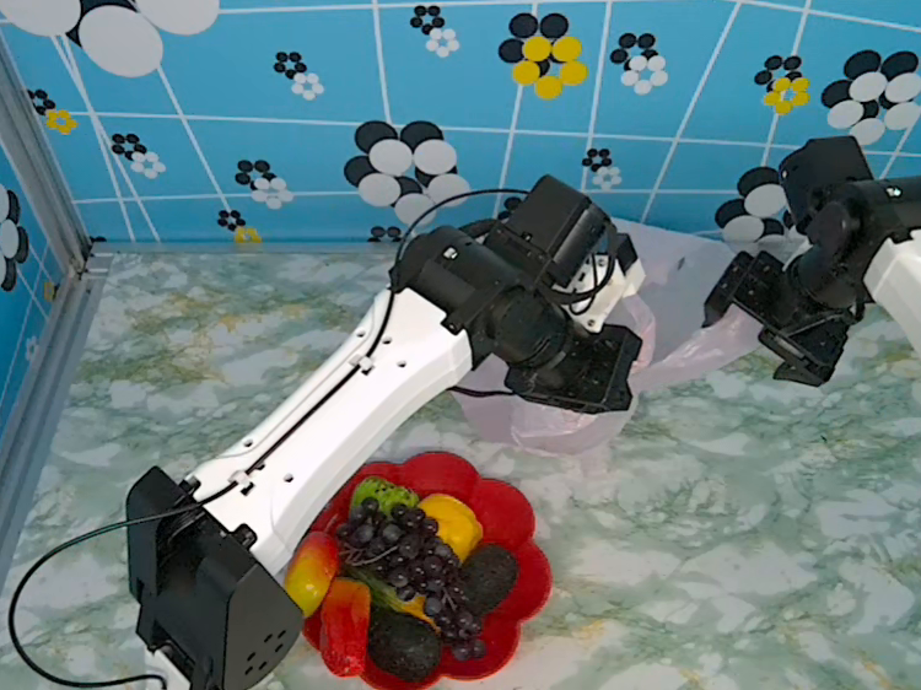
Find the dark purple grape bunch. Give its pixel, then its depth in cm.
(399, 543), 84.8 cm
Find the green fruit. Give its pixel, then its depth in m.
(388, 494), 0.915 m
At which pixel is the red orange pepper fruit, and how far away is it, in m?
(345, 604), 0.842 m
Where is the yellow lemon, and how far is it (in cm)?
(458, 527), 89.8 cm
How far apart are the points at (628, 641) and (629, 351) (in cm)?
36.0
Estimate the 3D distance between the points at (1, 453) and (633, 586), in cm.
75.3
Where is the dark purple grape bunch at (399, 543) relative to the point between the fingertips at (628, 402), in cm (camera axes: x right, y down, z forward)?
-20.0, 13.8, 7.2
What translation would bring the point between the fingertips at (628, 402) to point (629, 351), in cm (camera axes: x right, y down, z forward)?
-1.6, -4.5, -8.9
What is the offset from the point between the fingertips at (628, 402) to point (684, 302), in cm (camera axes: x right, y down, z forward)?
5.7, -8.6, 3.4
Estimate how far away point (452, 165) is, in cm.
118.3
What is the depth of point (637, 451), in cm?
103.2
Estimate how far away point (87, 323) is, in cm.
115.8
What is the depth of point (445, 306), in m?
0.551
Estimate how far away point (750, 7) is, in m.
0.992
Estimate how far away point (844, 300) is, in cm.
71.9
